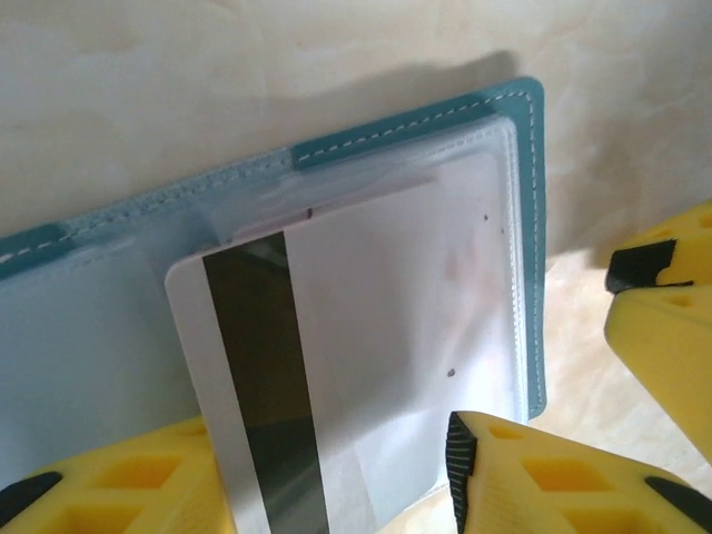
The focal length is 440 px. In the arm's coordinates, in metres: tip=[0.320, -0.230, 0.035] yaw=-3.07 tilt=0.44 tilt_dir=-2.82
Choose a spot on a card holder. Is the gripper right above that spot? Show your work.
Card holder: at (533, 223)
Going straight down, the gripper lands at: (352, 430)
Error right in the image: about 0.064 m
Error up in the image: about 0.036 m
Image right, in the arm's axes = (cos(yaw), sin(yaw)) = (cos(-3.07), sin(-3.07)) = (-0.997, -0.072)
Image up, in the arm's axes = (-sin(yaw), cos(yaw)) = (0.072, -0.997)
Move = error right * image right + error up * image up = 0.064 * (-0.997, -0.072) + 0.036 * (0.072, -0.997) = (-0.061, -0.041) m
Target = tip + move = (0.320, -0.230) + (-0.061, -0.041) = (0.259, -0.271) m
Distance to move = sqrt((-0.061)^2 + (-0.041)^2) = 0.073 m
Lined up (within 0.02 m)? 0.073 >= 0.02, so no
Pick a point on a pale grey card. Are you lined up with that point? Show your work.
Pale grey card: at (367, 335)
Going straight down, the gripper lands at: (352, 430)
Error right in the image: about 0.005 m
Error up in the image: about 0.022 m
Image right, in the arm's axes = (cos(yaw), sin(yaw)) = (cos(-3.07), sin(-3.07)) = (-0.997, -0.072)
Image up, in the arm's axes = (-sin(yaw), cos(yaw)) = (0.072, -0.997)
Move = error right * image right + error up * image up = 0.005 * (-0.997, -0.072) + 0.022 * (0.072, -0.997) = (-0.003, -0.022) m
Target = tip + move = (0.320, -0.230) + (-0.003, -0.022) = (0.317, -0.252) m
Distance to move = sqrt((-0.003)^2 + (-0.022)^2) = 0.022 m
Lined up (within 0.02 m)? 0.022 >= 0.02, so no
